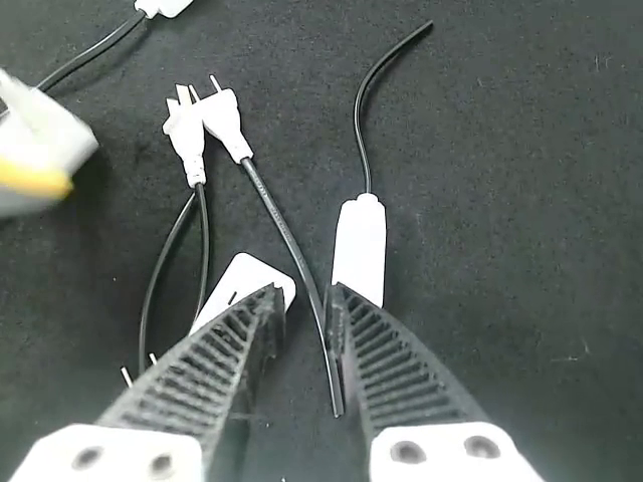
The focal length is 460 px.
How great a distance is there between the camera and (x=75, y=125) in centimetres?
22.0

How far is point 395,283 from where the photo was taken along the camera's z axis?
0.680ft

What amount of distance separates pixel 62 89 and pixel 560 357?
0.282 meters

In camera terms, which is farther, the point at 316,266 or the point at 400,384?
the point at 316,266

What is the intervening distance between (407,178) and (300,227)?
0.058 m

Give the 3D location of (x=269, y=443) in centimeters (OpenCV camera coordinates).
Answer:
(-1.9, 8.6, 18.8)

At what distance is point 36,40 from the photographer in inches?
10.47

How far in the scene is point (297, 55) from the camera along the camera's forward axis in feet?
0.828

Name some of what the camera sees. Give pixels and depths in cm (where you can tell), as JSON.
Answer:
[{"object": "black cable", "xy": [289, 241]}, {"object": "table", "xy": [521, 151], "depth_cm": 22.6}]

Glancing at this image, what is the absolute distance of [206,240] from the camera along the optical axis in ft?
0.712

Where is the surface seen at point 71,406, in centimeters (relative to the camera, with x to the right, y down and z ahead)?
(-10.5, 7.4, 19.7)

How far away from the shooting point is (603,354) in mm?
192

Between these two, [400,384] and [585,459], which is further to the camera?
[585,459]

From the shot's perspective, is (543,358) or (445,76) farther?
(445,76)

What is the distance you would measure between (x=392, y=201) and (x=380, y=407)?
0.475 ft

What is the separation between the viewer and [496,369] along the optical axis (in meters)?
0.193

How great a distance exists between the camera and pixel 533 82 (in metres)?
0.239

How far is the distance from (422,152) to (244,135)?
0.300 feet
